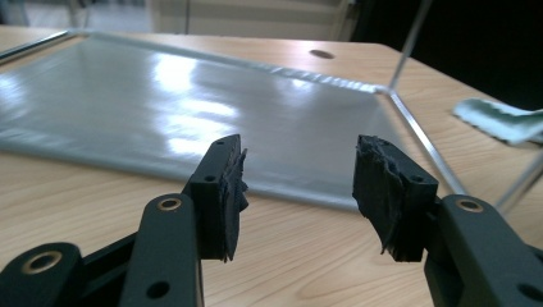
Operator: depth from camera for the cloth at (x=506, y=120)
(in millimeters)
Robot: Around 387 millimeters.
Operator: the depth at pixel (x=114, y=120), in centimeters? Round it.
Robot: Around 25 centimeters.
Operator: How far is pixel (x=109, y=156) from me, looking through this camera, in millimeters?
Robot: Around 216 millimeters.
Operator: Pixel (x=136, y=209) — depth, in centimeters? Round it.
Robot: Around 18 centimeters.
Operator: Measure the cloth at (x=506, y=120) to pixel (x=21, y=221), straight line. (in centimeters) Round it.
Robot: Around 53 centimeters.
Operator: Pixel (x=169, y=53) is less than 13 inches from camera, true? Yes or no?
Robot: No.
